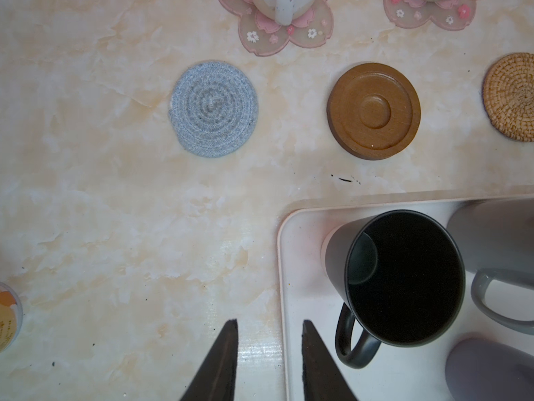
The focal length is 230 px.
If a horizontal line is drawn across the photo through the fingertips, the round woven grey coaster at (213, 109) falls above it.
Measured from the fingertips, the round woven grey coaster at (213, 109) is 24.0 cm away.
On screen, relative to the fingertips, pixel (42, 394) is lower.
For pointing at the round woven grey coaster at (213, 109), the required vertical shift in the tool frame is up.
